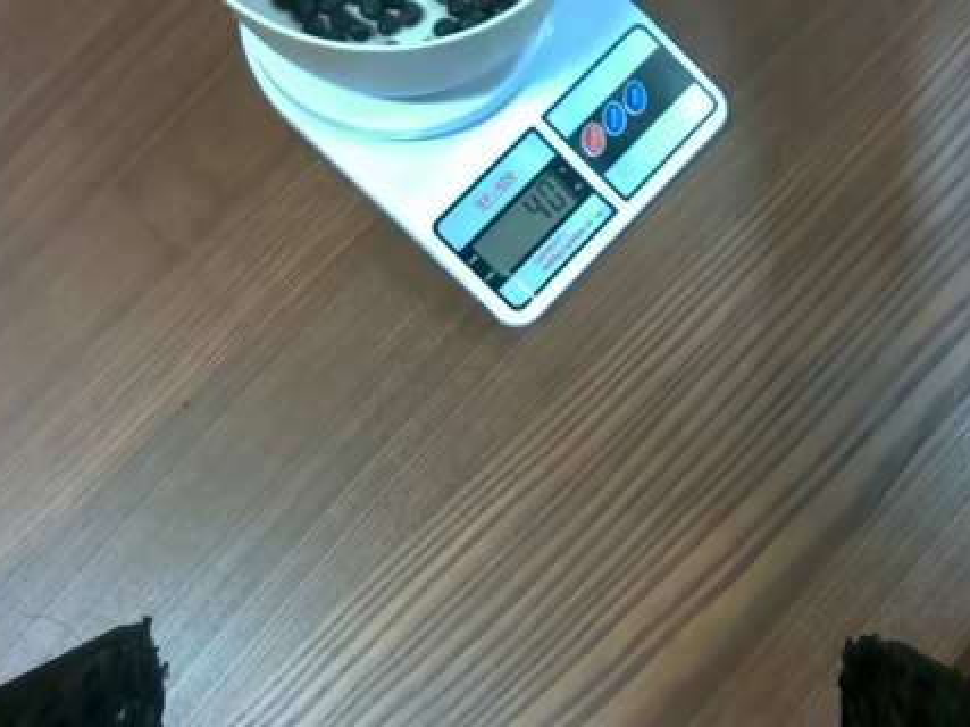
Does the hand's line of travel pass the scale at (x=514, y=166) at a distance of 0.041 meters or less?
=> yes
what's the in-plane offset to the display from the tool tip's line
[m]
=> right 0.009 meters; up 0.009 meters
How far ahead of the fingertips, along the gripper's axis, is the display? [m]
=> 0.264 meters
